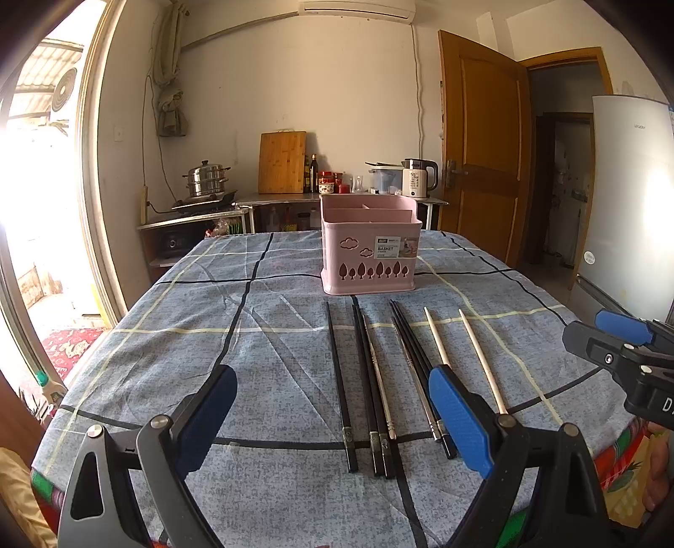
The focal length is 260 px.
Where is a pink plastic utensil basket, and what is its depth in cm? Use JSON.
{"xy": [371, 252], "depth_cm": 37.4}
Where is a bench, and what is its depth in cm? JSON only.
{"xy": [177, 350], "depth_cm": 26.8}
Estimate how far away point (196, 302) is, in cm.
36.5
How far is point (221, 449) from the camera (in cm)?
16.2
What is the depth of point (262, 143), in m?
1.49
